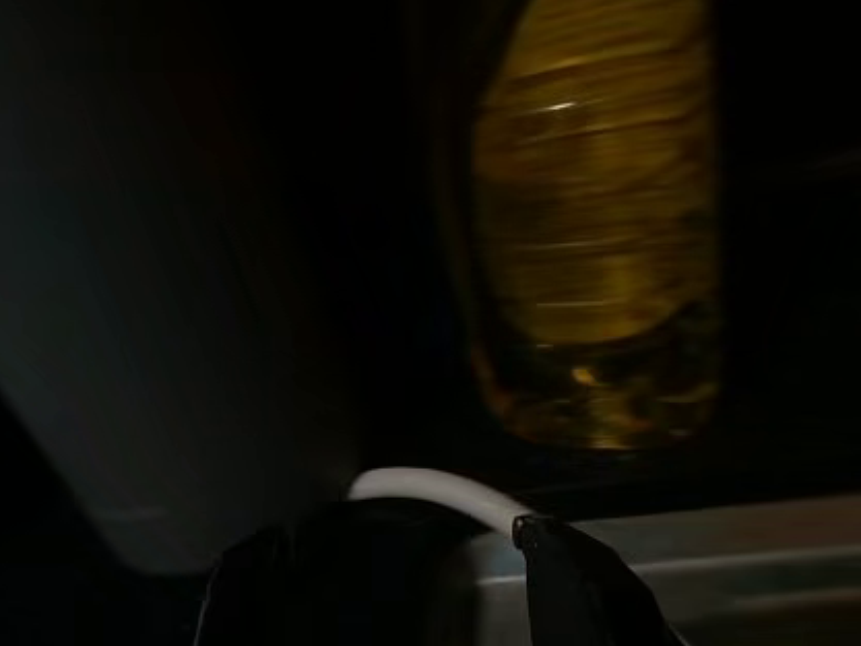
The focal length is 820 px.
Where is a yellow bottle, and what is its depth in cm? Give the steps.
Pixel: (593, 137)
Opposite edges: (473, 196), (713, 192)
Span in the image = √((713 - 473)² + (196 - 192)²) = 240 px
Actual span ≈ 7.0 cm
Distance = focal length · actual span / span in the image = 820 · 7.0 / 240 = 23.9 cm
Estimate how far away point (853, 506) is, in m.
0.243
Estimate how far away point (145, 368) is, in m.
0.237
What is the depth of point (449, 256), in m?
0.269
